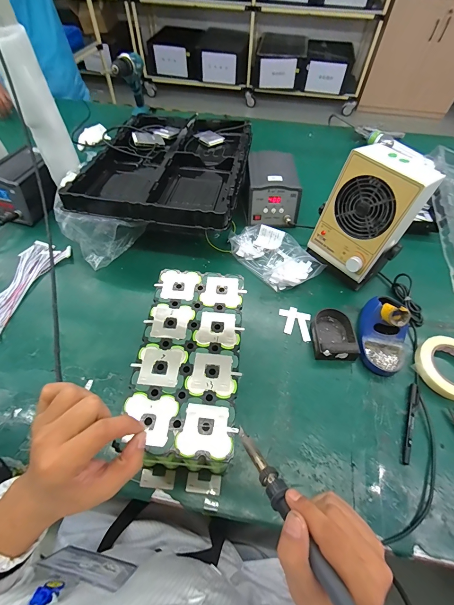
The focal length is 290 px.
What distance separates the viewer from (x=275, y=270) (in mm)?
642

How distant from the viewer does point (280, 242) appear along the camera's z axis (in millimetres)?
678

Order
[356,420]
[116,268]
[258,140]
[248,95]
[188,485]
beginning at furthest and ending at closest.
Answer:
[248,95]
[258,140]
[116,268]
[356,420]
[188,485]

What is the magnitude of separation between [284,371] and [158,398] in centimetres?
25.5

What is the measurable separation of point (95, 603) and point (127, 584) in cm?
5.2

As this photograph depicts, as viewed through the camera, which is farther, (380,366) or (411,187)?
(380,366)

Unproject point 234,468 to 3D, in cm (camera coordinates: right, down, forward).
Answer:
(1.2, 25.1, 44.0)

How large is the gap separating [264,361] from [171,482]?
9.56 inches

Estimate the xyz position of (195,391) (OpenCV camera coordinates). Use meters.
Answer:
(-0.040, 0.112, 0.368)

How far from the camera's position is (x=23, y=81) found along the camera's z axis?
0.557m

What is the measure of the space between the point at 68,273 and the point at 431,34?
9.134 ft

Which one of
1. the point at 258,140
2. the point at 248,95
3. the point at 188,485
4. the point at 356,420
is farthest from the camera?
the point at 248,95

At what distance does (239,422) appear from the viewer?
478mm

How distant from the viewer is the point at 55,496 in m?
0.239

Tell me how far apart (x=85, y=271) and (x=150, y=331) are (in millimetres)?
333

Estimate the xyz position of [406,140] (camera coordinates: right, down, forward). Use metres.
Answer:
(0.606, -0.547, 0.979)

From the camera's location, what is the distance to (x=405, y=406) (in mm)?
497

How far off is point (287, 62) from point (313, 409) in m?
2.582

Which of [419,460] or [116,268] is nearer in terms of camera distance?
[419,460]

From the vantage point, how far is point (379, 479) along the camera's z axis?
1.423 feet

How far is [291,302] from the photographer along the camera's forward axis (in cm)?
61.8

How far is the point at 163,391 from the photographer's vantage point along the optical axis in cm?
36.7

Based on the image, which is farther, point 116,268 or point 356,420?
point 116,268
